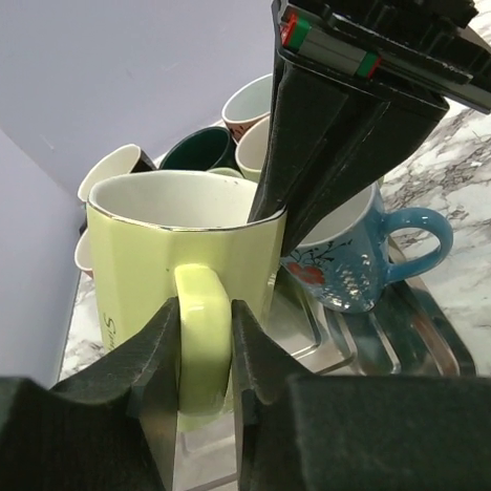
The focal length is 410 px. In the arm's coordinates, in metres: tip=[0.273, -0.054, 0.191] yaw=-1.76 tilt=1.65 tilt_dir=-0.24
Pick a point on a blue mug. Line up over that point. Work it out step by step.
Blue mug: pixel (360, 257)
Going straight down, the gripper lands at: (208, 308)
Error right in the image ≈ 0.051 m
Error up in the image ≈ 0.090 m
Image right, in the arm's axes = (cos(yaw), sin(yaw)) = (cos(-1.76), sin(-1.76)) = (-0.188, -0.982)
Image up, in the arm's axes = (-sin(yaw), cos(yaw)) = (0.982, -0.188)
Move = error right × image right + error up × image up = 0.051 × (-0.188, -0.982) + 0.090 × (0.982, -0.188) = (0.079, -0.067) m
Goal = tip + move = (0.273, -0.054) + (0.079, -0.067) = (0.352, -0.121) m
Length of the move = √(0.079² + (-0.067)²) = 0.104 m
Lined up before the move (within 0.02 m)? 0.104 ≥ 0.02, so no
